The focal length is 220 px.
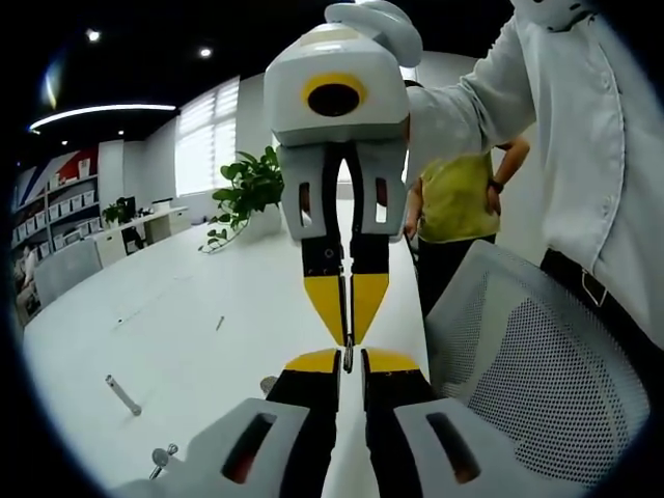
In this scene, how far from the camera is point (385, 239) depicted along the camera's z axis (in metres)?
0.12

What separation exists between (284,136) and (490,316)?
28.1 cm

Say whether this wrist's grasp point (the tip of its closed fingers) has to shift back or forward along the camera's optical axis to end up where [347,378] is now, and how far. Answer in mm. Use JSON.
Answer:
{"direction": "forward", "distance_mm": 120}

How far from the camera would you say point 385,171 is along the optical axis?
0.402 ft

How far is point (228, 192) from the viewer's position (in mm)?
691

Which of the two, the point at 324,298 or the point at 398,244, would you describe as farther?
the point at 398,244

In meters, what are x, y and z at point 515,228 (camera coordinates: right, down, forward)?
(1.858, -0.266, 1.922)

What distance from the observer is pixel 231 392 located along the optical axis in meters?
0.20

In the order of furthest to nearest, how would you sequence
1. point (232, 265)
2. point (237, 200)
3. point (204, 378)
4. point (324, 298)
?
point (237, 200) → point (232, 265) → point (204, 378) → point (324, 298)

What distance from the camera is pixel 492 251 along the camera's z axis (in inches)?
9.92

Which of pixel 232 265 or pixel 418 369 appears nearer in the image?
pixel 418 369

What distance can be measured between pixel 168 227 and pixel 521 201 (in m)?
4.45

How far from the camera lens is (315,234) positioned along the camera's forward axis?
12.5cm

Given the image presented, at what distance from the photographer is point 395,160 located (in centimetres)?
12.1

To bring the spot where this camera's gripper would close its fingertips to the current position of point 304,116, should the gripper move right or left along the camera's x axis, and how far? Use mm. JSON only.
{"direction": "left", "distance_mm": 25}

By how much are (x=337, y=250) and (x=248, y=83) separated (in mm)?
3404

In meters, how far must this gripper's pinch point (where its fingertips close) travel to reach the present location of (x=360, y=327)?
0.02

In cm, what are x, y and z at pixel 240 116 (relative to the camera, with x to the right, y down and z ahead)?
(-150.3, -188.2, 233.2)

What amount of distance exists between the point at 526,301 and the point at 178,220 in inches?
138.67

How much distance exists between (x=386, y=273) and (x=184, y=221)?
3.48 metres

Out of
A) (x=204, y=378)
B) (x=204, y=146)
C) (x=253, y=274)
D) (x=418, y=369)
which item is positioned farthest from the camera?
(x=204, y=146)

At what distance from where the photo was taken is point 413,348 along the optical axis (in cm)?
28.0

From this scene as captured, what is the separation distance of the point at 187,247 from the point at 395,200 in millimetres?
909

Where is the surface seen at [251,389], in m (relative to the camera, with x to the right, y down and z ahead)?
(-0.116, 0.164, 0.206)

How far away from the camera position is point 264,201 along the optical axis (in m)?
0.76

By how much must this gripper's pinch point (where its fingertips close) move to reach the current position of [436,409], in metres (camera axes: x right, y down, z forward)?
(0.025, -0.008, -0.063)
